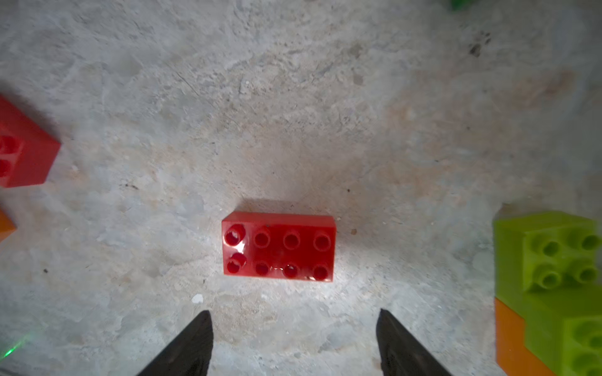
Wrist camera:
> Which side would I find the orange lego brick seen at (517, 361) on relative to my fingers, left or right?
right
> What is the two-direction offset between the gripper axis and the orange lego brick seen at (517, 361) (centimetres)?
right 13.3 / down 4.8
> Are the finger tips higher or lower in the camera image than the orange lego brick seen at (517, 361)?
higher
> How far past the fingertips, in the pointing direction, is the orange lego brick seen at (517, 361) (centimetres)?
1.0
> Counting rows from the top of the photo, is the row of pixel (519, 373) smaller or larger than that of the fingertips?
larger
